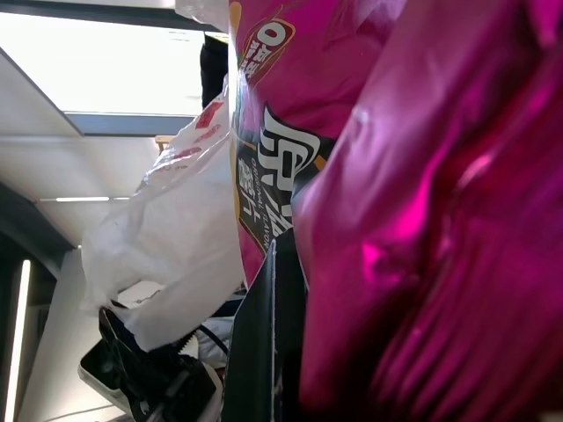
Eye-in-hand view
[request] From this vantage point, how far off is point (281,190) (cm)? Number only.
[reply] 10.2
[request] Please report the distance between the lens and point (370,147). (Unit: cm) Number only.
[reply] 6.4
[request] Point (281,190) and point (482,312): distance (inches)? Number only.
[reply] 2.4
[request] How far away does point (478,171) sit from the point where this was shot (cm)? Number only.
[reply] 5.7
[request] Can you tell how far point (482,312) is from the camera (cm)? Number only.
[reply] 5.4
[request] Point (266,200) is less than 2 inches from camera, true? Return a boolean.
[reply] False
